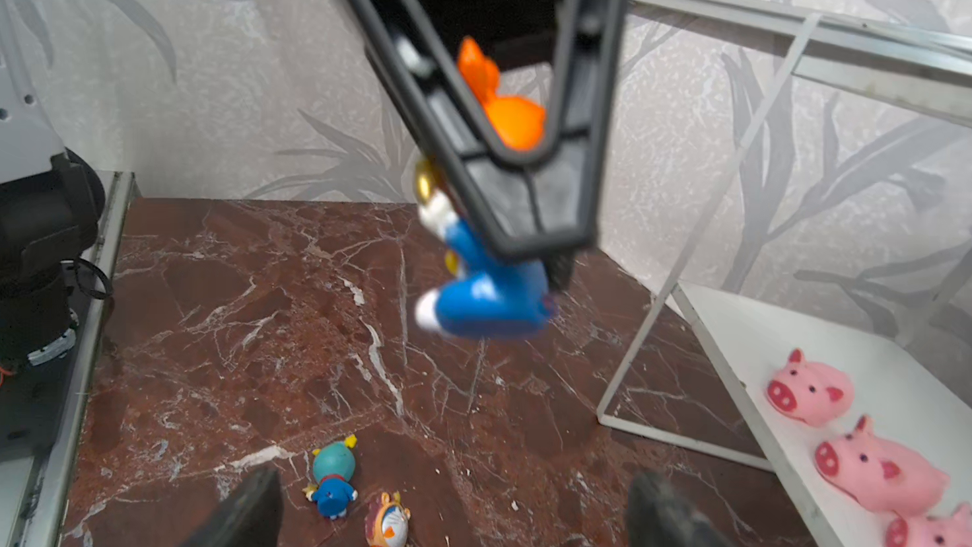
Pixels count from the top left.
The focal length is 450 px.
Which way should a virtual pan shift the view, right or left, so that the teal figurine at pixel (334, 464) drifts toward the edge?
=> right
A person stands opposite the camera, facing it. Is 'reach right from the teal figurine at pixel (334, 464)' the right advice for getting the orange-capped figurine at pixel (506, 109)?
=> no
Someone says the teal figurine at pixel (334, 464) is farther from the camera than the orange-capped figurine at pixel (506, 109). Are they right?
=> yes
If you ran a tape measure from the lens to each object, which of the teal figurine at pixel (334, 464) or the orange-capped figurine at pixel (506, 109) would give the larger reading?
=> the teal figurine
